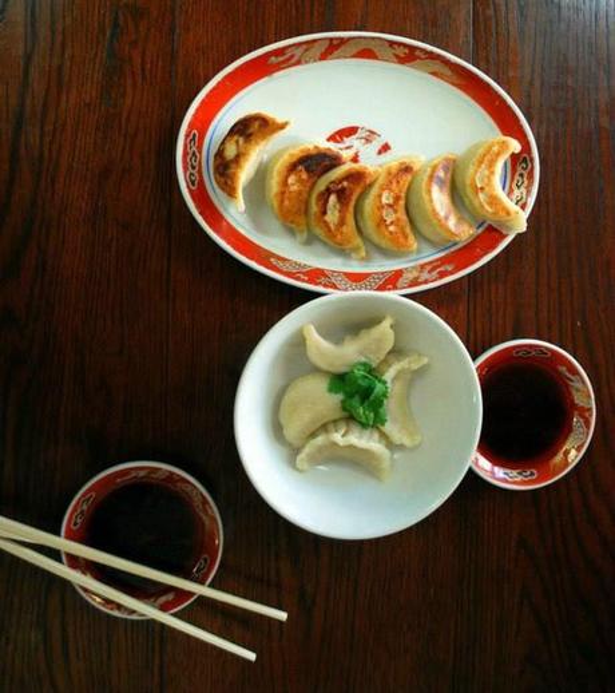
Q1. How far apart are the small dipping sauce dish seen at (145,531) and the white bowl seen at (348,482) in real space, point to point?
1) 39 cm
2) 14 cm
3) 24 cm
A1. 2) 14 cm

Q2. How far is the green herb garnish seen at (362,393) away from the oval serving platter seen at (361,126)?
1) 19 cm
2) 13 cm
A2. 1) 19 cm

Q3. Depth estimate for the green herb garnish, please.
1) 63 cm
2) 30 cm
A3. 1) 63 cm

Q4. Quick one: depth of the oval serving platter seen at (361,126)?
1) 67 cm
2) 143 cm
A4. 1) 67 cm

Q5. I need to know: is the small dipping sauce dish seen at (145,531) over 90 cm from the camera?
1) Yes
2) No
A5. 2) No

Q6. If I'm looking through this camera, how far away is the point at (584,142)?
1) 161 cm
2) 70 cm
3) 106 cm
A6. 2) 70 cm

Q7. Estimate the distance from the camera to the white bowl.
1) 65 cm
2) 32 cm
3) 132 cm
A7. 1) 65 cm

